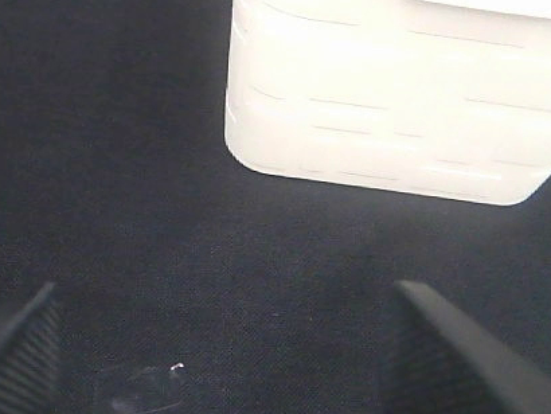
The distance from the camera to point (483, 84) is 36 cm.
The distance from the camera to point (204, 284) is 39 cm.
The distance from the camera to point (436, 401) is 10 cm.
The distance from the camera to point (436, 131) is 40 cm.
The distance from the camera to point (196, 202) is 42 cm.
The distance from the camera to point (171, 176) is 43 cm.
